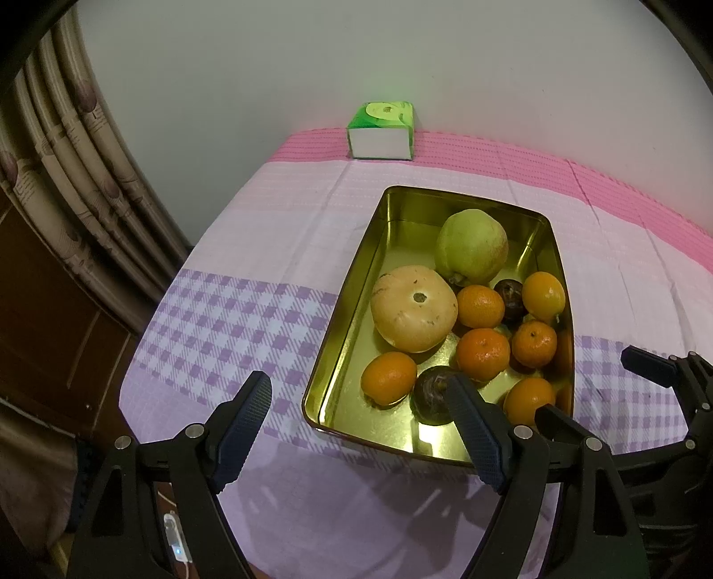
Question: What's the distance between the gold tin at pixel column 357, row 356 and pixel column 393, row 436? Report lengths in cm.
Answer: Best guess: 7.0cm.

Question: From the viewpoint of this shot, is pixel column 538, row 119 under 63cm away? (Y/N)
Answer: Y

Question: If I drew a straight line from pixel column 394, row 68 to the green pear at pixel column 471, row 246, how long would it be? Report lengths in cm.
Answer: approx 39.0cm

